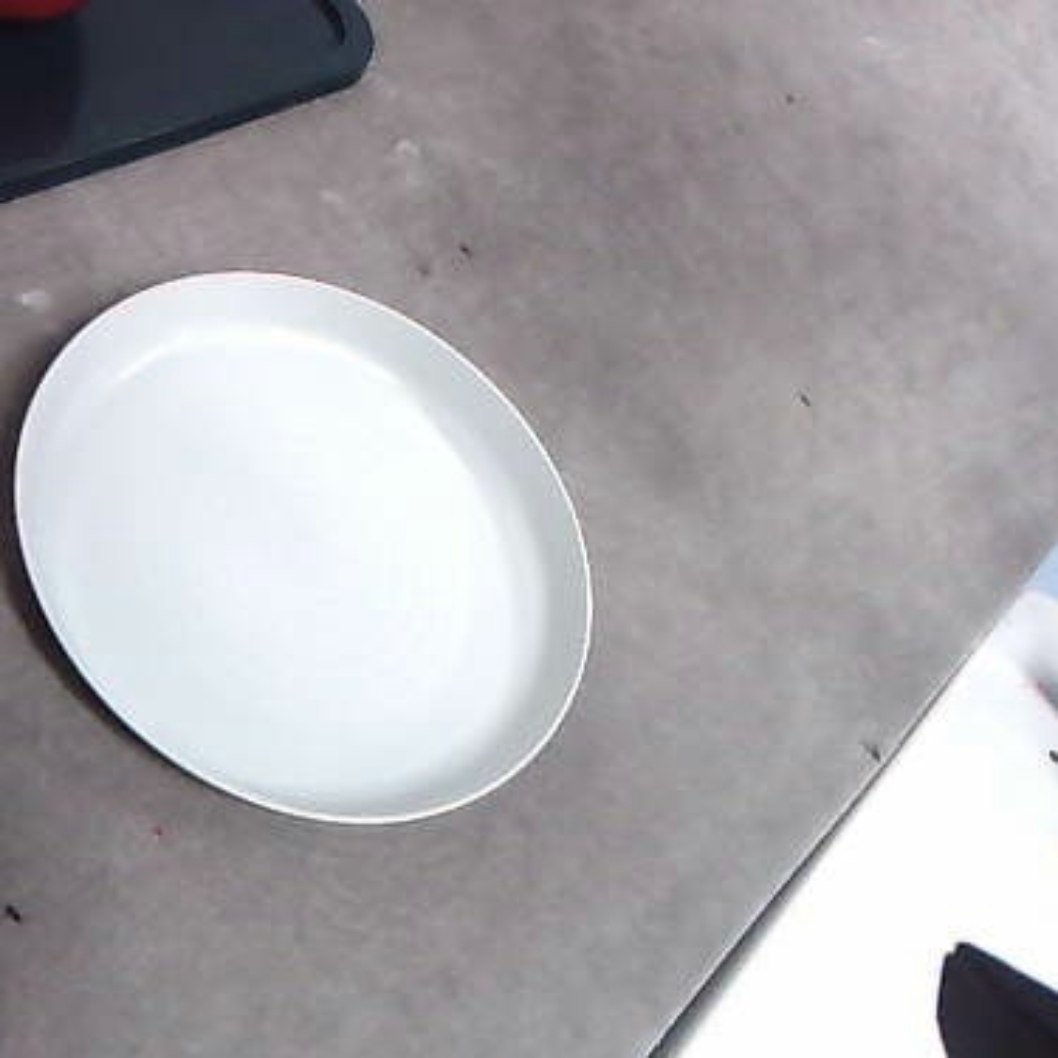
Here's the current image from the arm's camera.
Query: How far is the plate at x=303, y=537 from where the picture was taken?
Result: 40.5cm
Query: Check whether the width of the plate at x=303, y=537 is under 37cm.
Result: yes
